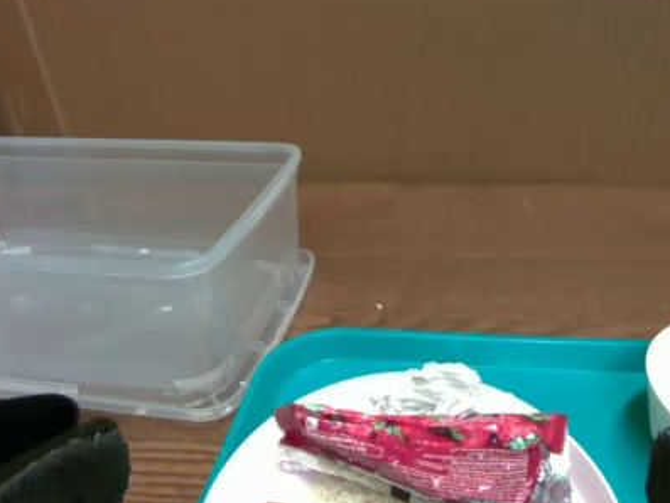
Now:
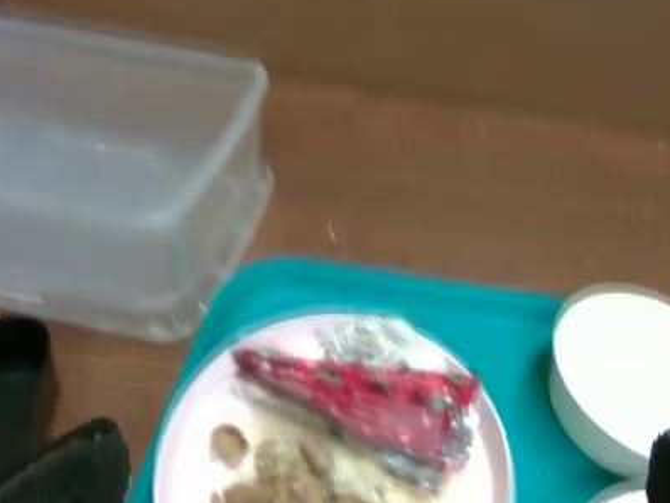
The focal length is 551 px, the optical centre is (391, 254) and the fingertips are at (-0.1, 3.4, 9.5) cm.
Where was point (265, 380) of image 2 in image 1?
[314, 440]
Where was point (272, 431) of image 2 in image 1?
out of view
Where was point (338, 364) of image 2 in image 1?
[395, 415]
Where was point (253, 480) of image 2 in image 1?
out of view
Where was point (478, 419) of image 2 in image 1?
[571, 466]
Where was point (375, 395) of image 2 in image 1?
[442, 442]
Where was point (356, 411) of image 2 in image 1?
[422, 462]
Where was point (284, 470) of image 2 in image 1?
out of view
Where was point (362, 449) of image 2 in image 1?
out of view
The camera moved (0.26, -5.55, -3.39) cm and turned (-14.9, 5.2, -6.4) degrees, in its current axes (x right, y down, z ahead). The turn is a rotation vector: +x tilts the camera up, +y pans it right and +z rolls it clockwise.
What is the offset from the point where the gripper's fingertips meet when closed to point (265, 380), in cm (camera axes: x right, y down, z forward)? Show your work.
Same point in image 1: (314, 440)
Lens distortion: small
Without the rotation = (314, 440) rotated by (14.9, -5.2, 6.4) degrees = (255, 280)
Shift in y = 280 − 380 = -100 px
Pixels from centre = 280 − 254 = 26 px
Depth = (focal length × move down − pixels from centre × move ahead) ÷ shift = (551 × (-5.55) − 26 × (-3.39)) ÷ (-100) = (-3058.05 − (-88.14)) ÷ (-100) = -2969.91 ÷ (-100) = 29.7 cm
Right of the camera = (x − centre x) × depth ÷ focal length = (265 − 391) × 29.7 ÷ 551 = -6.8 cm
Down from the camera = (y − centre y) × depth ÷ focal length = (380 − 254) × 29.7 ÷ 551 = 6.8 cm
Offset = (right, down, depth) − fingertips = (-6.8, 6.8, 29.7) − (-0.1, 3.4, 9.5) = (-6.7, 3.4, 20.2) cm
If I closed now, would that point be between the fingertips? no
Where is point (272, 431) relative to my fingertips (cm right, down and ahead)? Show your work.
Same point in image 1: out of view, so can't triangulate
Depth by eye ≈ 30.5 cm
Right of the camera = (x − centre x) × depth ÷ focal length = (272 − 391) × 30.5 ÷ 551 = -6.6 cm
Down from the camera = (y − centre y) × depth ÷ focal length = (431 − 254) × 30.5 ÷ 551 = 9.8 cm
Offset = (right, down, depth) − fingertips = (-6.6, 9.8, 30.5) − (-0.1, 3.4, 9.5) = (-6.5, 6.4, 21.0) cm
If I closed now, would that point be between the fingertips? no
